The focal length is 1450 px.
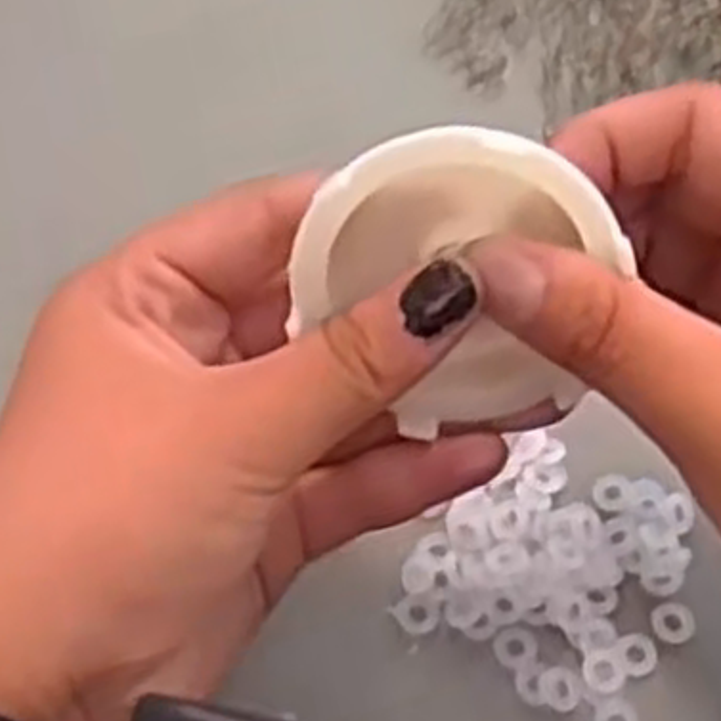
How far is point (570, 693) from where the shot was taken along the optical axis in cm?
30.3

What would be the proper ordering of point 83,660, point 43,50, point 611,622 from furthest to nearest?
point 43,50 > point 611,622 > point 83,660

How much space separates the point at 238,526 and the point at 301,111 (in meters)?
0.185

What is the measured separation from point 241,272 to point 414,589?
8.5 centimetres

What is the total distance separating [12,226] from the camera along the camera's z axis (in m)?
0.369

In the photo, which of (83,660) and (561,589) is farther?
(561,589)

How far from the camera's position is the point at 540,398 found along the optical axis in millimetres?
270

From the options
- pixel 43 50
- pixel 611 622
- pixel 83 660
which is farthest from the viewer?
pixel 43 50

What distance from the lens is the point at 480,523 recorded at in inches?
12.65

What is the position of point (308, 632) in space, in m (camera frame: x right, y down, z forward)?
(-0.011, 0.057, 0.306)

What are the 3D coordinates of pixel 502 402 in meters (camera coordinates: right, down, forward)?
(0.027, 0.008, 0.272)

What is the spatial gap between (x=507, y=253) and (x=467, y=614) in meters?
0.092

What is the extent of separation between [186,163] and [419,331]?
0.501 feet

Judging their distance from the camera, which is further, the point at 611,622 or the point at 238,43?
the point at 238,43

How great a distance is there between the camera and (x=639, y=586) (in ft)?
1.042

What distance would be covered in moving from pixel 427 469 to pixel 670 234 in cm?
6.9

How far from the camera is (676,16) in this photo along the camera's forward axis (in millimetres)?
407

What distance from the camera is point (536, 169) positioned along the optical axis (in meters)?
0.246

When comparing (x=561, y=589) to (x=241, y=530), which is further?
(x=561, y=589)

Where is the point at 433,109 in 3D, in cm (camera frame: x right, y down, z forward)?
(2.0, -6.9, 39.7)

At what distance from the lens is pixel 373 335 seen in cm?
25.3

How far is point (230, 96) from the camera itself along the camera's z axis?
15.77 inches

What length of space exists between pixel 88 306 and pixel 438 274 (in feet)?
0.208
